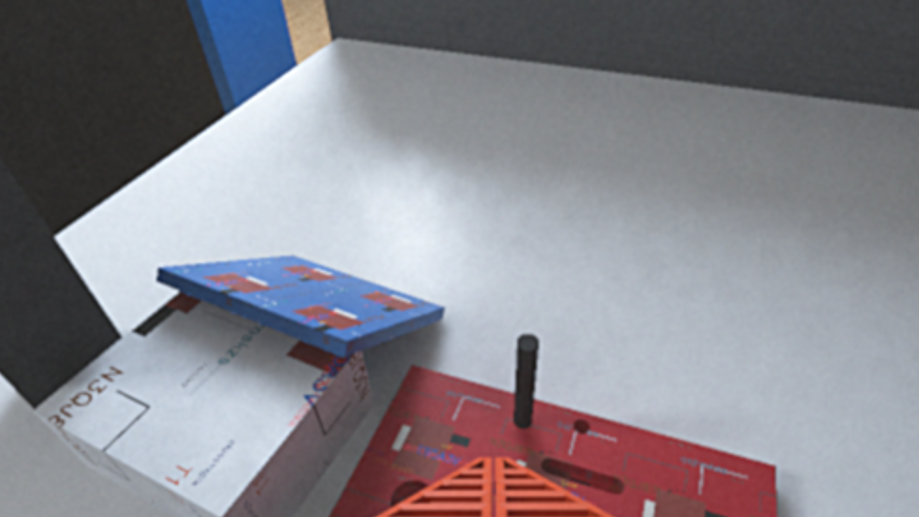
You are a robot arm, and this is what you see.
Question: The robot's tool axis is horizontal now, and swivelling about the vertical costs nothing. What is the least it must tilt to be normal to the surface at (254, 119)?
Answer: 90°

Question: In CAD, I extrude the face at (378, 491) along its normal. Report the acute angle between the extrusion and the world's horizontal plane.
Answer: 90°

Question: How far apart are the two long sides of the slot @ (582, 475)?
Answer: 0.9 cm

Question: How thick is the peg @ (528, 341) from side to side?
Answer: 1.1 cm

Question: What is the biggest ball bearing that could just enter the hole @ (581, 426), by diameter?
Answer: 0.9 cm

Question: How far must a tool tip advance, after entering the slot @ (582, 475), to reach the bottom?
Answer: 0.9 cm

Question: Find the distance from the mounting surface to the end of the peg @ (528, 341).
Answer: 6.6 cm

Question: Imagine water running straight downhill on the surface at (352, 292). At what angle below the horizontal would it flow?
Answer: 34°

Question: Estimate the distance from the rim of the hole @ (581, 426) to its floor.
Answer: 0.5 cm

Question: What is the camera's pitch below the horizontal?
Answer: 41°

